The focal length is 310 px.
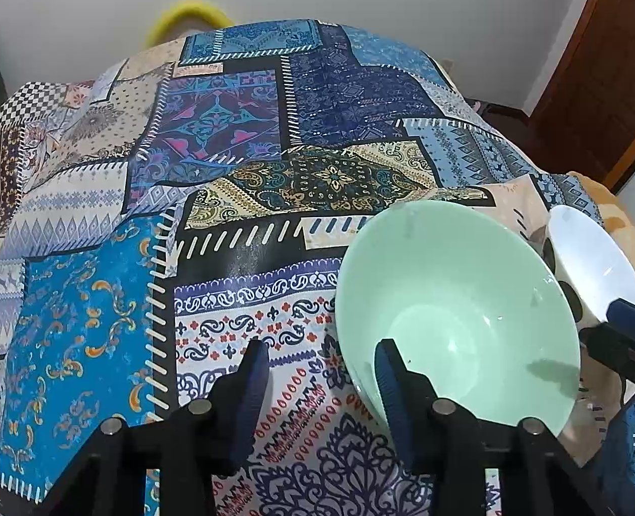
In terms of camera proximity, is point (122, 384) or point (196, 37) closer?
point (122, 384)

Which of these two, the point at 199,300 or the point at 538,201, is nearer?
the point at 199,300

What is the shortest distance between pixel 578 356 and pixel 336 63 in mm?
498

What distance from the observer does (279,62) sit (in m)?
0.446

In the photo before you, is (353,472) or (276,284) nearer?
(353,472)

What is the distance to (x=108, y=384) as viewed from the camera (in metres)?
0.137

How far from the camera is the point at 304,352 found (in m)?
0.155

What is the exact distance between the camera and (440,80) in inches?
19.32

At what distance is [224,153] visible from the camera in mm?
329

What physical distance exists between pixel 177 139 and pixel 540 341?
1.370ft

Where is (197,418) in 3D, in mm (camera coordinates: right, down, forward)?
(-32, 42, 69)

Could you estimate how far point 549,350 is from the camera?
0.443 ft

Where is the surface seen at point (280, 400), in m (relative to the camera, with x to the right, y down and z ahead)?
(-0.019, 0.074, 0.148)

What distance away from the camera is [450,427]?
64mm

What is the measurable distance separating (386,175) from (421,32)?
1.410 m

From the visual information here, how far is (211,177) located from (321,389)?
241mm

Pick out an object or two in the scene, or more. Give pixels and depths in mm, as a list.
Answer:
- patchwork bedspread (232, 157): 327 mm

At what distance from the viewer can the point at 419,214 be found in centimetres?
16.2
